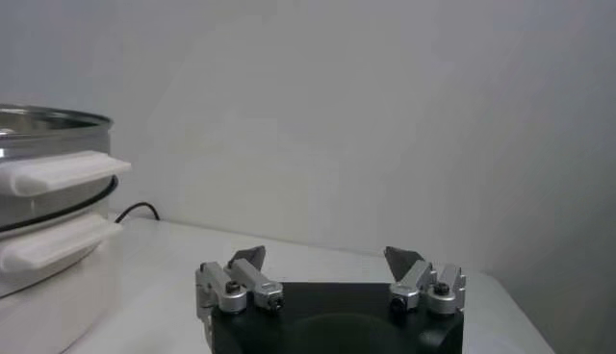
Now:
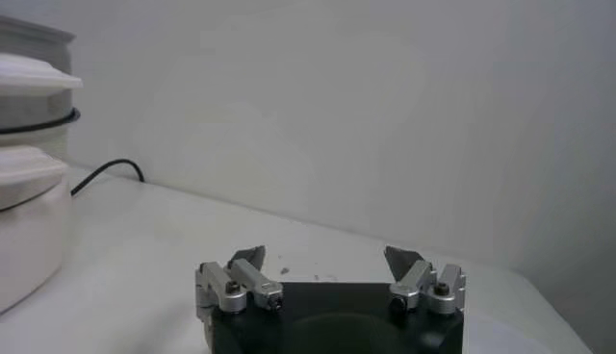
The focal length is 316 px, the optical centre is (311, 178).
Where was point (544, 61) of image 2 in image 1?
[489, 98]
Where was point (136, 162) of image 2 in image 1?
[152, 203]
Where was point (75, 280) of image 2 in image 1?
[122, 312]
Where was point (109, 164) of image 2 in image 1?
[131, 208]
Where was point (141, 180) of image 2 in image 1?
[157, 218]
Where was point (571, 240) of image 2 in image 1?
[530, 244]
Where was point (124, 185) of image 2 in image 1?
[143, 224]
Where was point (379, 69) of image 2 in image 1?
[355, 113]
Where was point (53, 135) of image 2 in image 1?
[104, 202]
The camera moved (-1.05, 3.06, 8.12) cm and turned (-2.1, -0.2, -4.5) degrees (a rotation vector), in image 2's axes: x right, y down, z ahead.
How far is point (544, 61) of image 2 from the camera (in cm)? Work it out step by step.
In image 1: (489, 98)
Lens distortion: small
Corrected for the turn = (489, 98) rotated by (2.1, 0.2, 4.5) degrees = (498, 100)
Parallax in x = 498 - 544 = -46 px
Pixels from centre = 498 - 311 = 187 px
Depth = (focal length * move right - pixels from centre * move ahead) / parallax = (316 * (-1.05) - 187 * 8.12) / (-46) = (-331.8 - 1518.44) / (-46) = -1850.24 / (-46) = 40.2 cm
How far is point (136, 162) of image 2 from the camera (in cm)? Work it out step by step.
In image 1: (152, 203)
Lens distortion: small
Corrected for the turn = (152, 203) rotated by (2.1, 0.2, 4.5) degrees = (153, 179)
Parallax in x = 153 - 136 = 17 px
Pixels from centre = 153 - 311 = -158 px
Depth = (focal length * move right - pixels from centre * move ahead) / parallax = (316 * (-1.05) - (-158) * 8.12) / 17 = (-331.8 - (-1282.96)) / 17 = 951.16 / 17 = 56.0 cm
